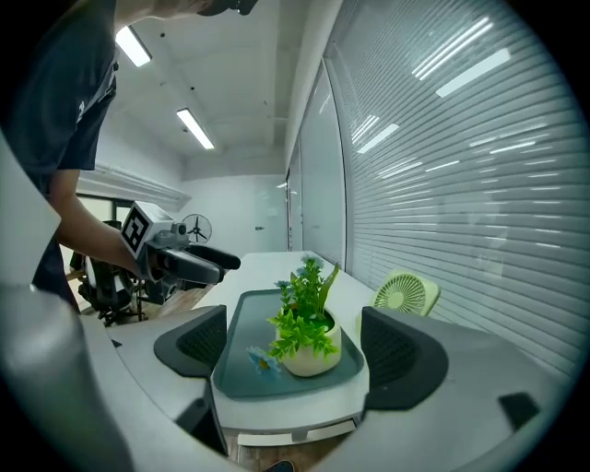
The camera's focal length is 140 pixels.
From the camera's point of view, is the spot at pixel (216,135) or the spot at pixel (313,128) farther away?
The spot at pixel (216,135).
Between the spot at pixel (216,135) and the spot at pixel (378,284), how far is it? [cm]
About 374.9 centimeters.
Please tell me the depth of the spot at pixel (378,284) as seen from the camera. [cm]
About 46.8 centimeters.
